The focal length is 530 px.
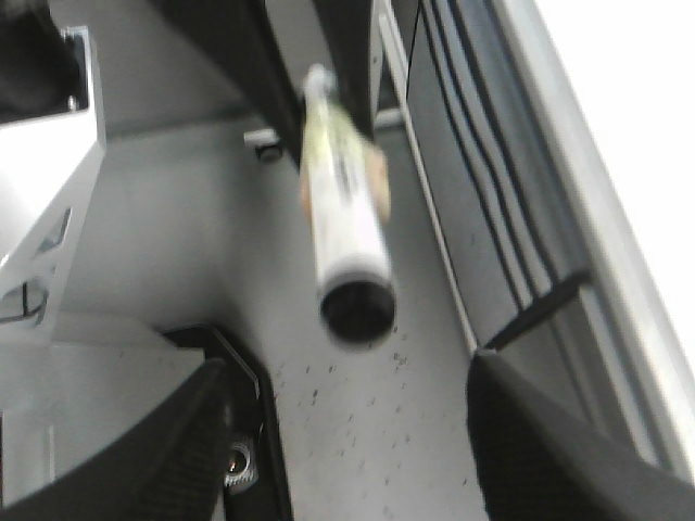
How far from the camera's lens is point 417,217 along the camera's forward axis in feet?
3.91

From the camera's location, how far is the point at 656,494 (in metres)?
0.07

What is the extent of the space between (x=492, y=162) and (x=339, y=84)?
377 mm

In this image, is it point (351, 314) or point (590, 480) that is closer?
point (590, 480)

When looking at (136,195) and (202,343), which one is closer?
(202,343)

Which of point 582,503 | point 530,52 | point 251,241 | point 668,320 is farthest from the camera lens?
point 251,241

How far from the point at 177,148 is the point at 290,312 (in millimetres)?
482

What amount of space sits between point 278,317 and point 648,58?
91.7 cm

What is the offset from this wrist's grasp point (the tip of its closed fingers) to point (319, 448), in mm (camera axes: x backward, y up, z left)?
(-897, -348, 62)

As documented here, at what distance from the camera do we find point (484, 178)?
20.83 inches

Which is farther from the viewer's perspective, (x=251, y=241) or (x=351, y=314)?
(x=251, y=241)

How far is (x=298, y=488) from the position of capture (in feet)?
3.24

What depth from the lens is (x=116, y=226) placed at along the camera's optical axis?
1180 millimetres

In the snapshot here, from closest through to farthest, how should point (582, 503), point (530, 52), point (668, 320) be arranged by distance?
point (582, 503)
point (668, 320)
point (530, 52)

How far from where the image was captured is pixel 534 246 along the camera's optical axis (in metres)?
0.46

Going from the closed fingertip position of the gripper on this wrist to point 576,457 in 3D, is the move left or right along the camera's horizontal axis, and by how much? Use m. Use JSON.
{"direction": "right", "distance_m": 0.031}

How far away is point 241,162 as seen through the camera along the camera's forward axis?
1246 millimetres

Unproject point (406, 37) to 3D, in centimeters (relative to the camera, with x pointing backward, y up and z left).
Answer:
(-74.1, 29.3, -7.6)

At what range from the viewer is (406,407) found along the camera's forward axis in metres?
1.04

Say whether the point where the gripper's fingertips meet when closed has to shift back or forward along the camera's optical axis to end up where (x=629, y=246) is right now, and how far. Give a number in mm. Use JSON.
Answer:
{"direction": "forward", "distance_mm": 177}

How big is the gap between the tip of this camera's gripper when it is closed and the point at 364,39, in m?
0.09

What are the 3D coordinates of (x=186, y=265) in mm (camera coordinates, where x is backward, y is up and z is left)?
(-1152, -35, 359)

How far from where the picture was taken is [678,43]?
0.28m

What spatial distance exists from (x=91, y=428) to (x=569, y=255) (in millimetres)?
507

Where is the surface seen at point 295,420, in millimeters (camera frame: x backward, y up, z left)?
(-1035, -333, 109)

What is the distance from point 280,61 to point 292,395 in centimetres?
96.7

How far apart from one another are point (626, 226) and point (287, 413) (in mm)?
860
